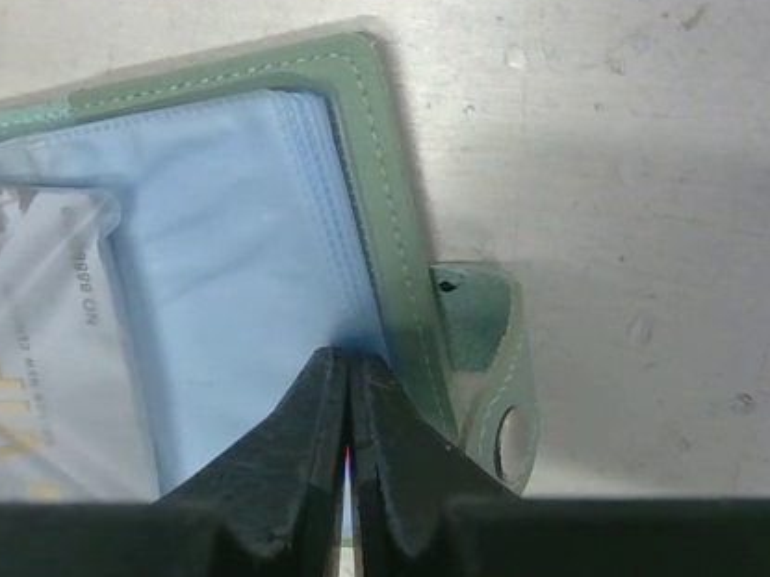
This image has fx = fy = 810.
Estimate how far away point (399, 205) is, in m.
0.137
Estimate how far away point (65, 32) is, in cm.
14.6
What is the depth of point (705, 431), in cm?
14.0
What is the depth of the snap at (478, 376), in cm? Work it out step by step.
Physical span ≈ 1.5 cm
Endpoints: (449, 380), (530, 370)
Span in pixels = sqrt((530 - 449)^2 + (380 - 370)^2) = 82 px
Distance from the camera = focal length * physical span / span in pixels = 810 * 1.5 / 82 = 14.8 cm
